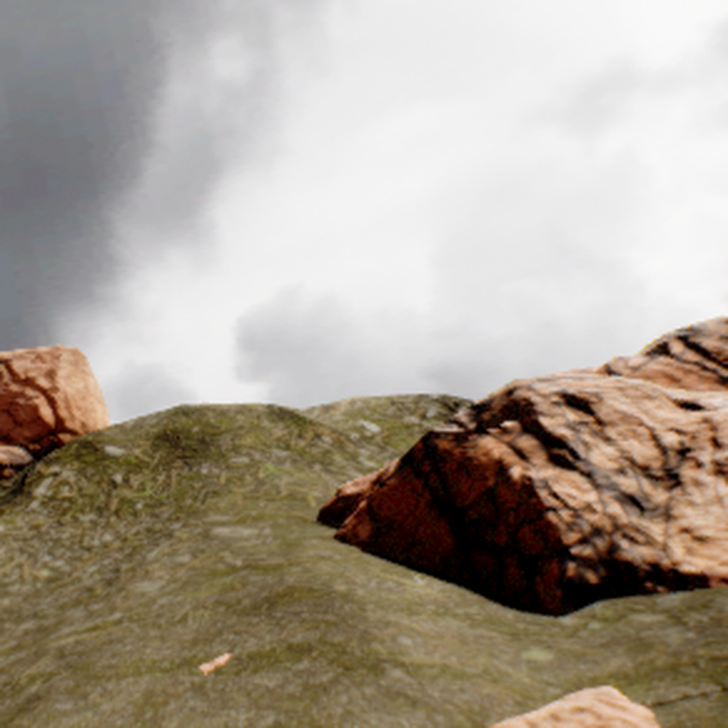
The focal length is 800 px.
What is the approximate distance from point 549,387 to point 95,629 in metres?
15.5

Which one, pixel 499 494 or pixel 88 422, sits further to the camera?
pixel 88 422

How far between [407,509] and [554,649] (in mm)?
8252

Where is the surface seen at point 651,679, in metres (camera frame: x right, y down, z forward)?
(4.79, 5.56, 15.18)

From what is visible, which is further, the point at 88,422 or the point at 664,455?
the point at 88,422

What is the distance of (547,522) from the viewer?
69.9 feet

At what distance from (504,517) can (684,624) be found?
19.2 ft

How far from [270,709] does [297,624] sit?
371 centimetres

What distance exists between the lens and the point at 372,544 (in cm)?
2501

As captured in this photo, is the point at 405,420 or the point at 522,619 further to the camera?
the point at 405,420

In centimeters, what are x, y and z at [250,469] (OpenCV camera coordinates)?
(-563, 519, 3751)

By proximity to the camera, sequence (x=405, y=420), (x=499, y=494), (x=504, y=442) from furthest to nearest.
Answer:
(x=405, y=420), (x=504, y=442), (x=499, y=494)

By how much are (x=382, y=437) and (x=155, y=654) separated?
27.5 metres

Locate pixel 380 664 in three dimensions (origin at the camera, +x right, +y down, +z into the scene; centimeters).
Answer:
(17, 597, 1601)

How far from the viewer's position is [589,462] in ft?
76.8

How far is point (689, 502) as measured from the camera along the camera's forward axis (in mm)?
21786

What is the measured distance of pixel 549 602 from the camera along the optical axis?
1973 cm

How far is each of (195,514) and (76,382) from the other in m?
21.4

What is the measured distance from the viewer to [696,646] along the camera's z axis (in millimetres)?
15991

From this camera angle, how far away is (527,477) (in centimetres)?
2282

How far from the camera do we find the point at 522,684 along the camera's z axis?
15632 millimetres

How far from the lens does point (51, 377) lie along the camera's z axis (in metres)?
48.8

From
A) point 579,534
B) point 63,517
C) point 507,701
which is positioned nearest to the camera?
point 507,701
